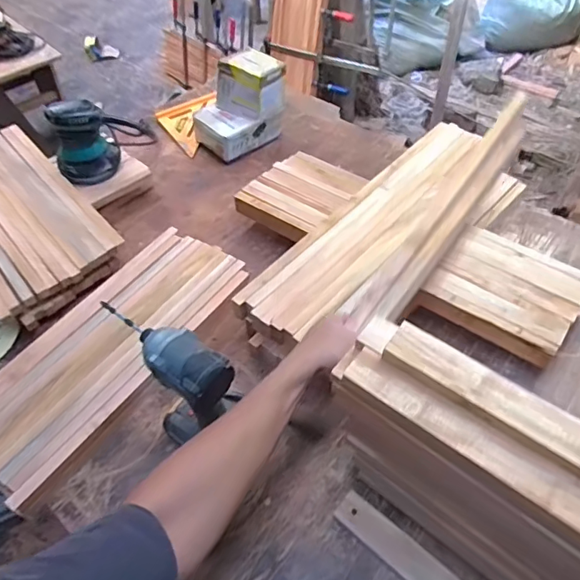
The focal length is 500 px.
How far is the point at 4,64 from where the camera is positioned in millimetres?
2350

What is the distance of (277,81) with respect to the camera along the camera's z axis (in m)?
1.092

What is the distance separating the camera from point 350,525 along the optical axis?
2.143ft

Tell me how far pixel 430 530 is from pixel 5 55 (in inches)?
106.21

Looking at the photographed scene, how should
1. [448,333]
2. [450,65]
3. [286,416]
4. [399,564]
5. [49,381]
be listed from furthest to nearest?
1. [450,65]
2. [448,333]
3. [49,381]
4. [399,564]
5. [286,416]

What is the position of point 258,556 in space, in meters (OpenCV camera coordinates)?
(-0.039, 0.335, 0.652)

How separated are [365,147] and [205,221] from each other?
1.445 feet

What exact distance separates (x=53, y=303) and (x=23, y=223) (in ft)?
0.685

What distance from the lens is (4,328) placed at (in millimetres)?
856

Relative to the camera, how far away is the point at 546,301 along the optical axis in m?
0.797

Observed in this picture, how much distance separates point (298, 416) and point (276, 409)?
0.250 m

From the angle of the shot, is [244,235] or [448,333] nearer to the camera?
[448,333]

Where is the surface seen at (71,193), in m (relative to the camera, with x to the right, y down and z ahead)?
(-0.437, -0.195, 1.006)

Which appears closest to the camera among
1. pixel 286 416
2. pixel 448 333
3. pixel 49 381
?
pixel 286 416

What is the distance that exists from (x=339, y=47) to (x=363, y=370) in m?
2.316

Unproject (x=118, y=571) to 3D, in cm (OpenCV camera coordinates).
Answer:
(-10.7, 17.6, 32.4)

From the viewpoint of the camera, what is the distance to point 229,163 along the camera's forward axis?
117.9cm

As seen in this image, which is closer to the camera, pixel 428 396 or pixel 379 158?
pixel 428 396

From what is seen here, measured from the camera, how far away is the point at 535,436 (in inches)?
17.28

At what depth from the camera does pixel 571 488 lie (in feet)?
1.416

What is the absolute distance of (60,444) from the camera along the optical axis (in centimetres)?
69.1

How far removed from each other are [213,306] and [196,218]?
11.05 inches

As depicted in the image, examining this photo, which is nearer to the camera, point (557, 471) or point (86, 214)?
point (557, 471)
